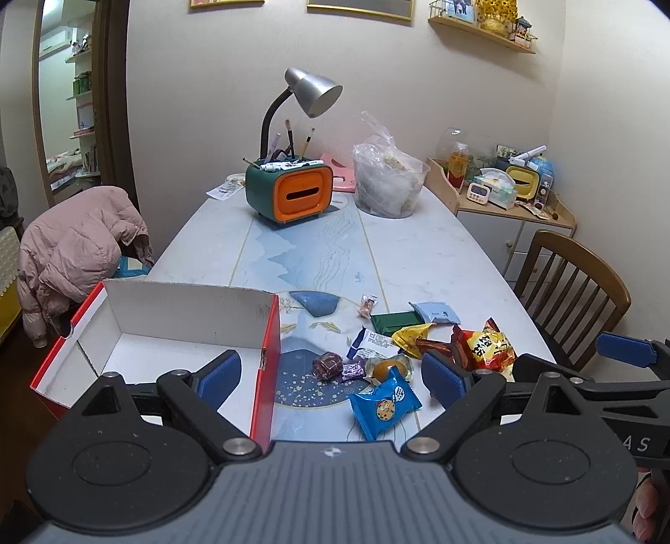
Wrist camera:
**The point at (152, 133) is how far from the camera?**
Roughly 104.6cm.

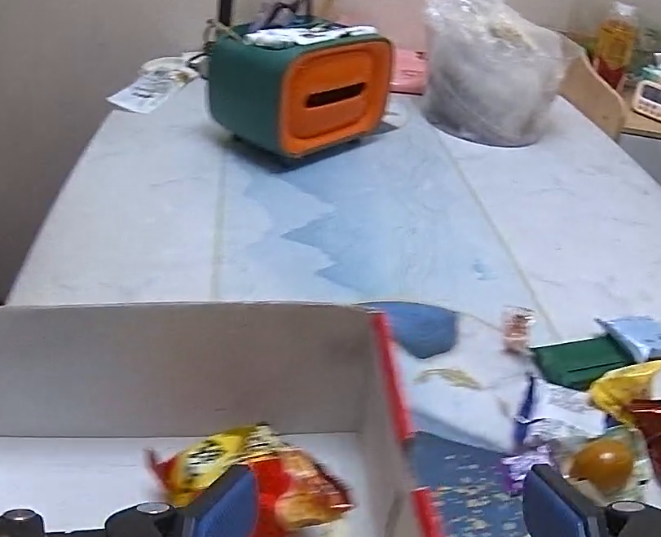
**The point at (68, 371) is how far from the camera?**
Roughly 34.8cm.

